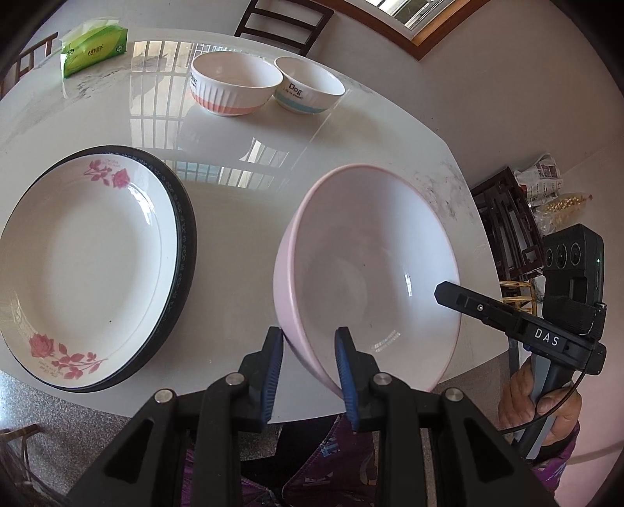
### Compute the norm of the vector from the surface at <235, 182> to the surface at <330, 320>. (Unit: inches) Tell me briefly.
The 3D distance between the surface at <235, 182> and the surface at <330, 320> comes to 6.4 inches.

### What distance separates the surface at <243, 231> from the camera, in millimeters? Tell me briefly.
The estimated depth of the surface at <243, 231> from the camera is 208 millimeters.

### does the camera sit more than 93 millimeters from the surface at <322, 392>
Yes.

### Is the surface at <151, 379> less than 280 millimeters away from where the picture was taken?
Yes.

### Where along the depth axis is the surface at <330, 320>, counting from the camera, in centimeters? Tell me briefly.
The surface at <330, 320> is at a depth of 16.1 centimeters.

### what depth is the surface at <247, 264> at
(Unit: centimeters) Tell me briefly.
Along the camera's viewing axis, the surface at <247, 264> is 20.0 centimeters out.

